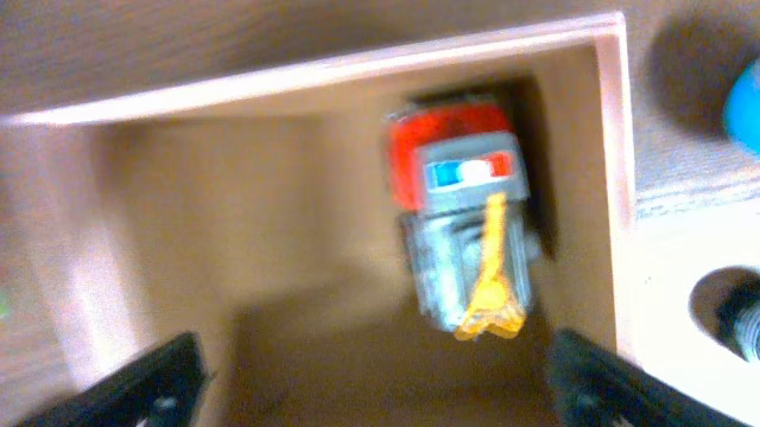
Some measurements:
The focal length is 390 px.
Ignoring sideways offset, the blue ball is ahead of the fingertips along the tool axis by 129 millimetres.
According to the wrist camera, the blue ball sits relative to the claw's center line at 37 millimetres up.
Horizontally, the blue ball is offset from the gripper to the right.
